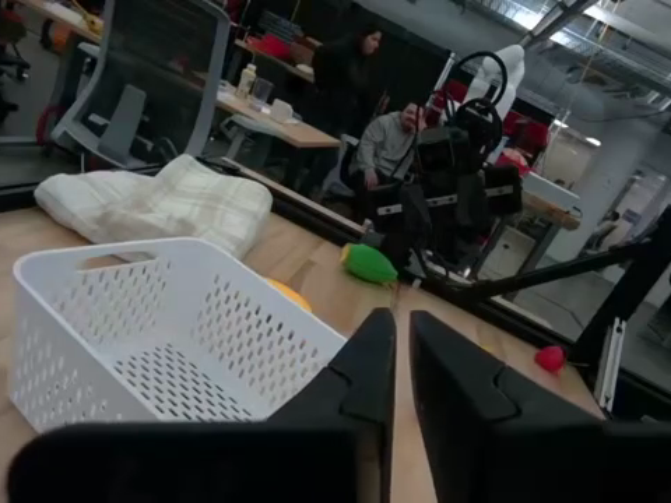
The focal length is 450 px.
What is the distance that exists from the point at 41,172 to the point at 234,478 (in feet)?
10.04

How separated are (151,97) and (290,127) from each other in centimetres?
70.7

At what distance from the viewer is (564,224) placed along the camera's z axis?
2.44m

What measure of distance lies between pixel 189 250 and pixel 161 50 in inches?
65.37

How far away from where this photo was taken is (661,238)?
0.67 meters

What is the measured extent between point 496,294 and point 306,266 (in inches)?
13.68

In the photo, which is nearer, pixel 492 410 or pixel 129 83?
pixel 492 410

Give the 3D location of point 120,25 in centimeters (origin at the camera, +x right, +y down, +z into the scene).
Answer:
(-80.8, -85.2, 174.7)

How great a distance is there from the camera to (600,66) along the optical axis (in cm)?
419.5

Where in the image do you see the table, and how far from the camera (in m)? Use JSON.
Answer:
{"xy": [281, 130], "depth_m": 2.127}

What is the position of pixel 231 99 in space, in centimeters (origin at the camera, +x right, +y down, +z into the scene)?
(-50.3, -73.6, 222.9)

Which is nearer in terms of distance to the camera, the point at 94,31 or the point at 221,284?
the point at 221,284

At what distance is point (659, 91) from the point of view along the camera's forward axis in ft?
13.27

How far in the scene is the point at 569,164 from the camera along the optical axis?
426.3 centimetres

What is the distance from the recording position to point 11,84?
3.17m

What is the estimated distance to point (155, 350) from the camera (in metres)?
0.35

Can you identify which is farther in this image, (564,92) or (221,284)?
(564,92)

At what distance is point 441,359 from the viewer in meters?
0.08
